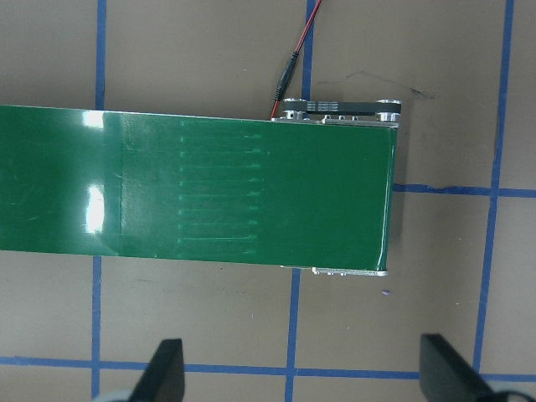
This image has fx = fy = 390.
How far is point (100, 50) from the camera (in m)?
0.451
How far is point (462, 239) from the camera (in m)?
0.483
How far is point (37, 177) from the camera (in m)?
0.396
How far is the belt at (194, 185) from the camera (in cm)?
40.4
